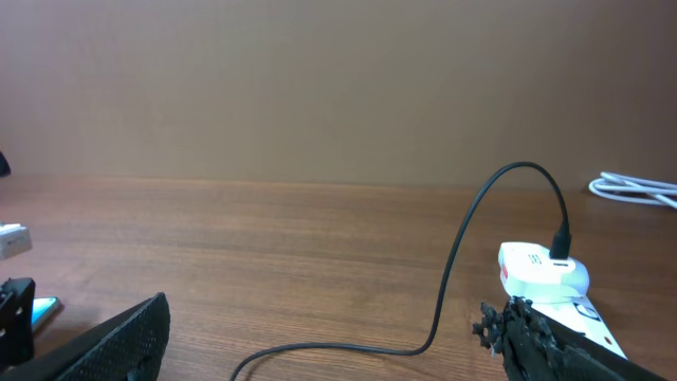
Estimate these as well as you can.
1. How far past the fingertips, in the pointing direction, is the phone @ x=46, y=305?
about 20.3 cm
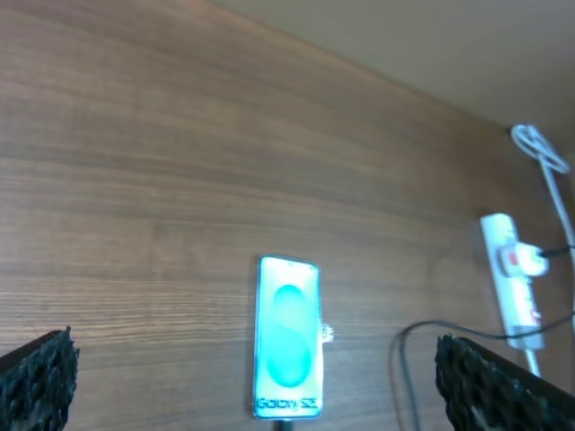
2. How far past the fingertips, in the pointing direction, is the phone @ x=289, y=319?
about 21.9 cm
